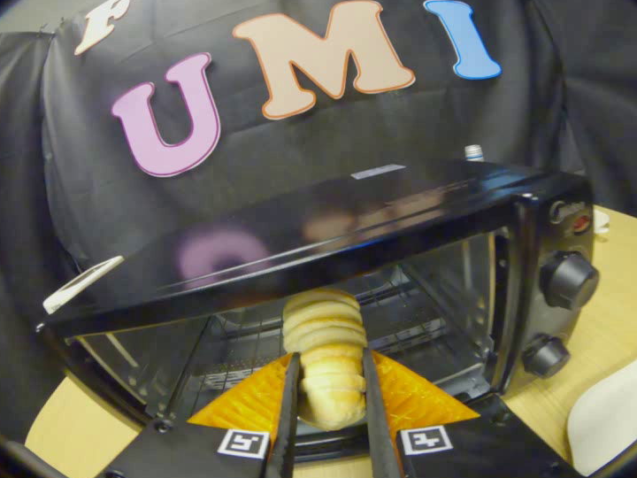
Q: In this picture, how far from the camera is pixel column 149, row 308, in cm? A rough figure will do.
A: 10 cm
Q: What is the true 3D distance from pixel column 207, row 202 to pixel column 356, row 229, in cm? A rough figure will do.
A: 58 cm
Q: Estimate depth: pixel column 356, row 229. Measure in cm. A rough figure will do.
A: 12 cm
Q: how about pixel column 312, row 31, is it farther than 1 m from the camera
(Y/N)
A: N
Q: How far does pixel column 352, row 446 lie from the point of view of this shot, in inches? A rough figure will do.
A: 6 in
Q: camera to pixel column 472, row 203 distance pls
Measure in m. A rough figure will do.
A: 0.11 m
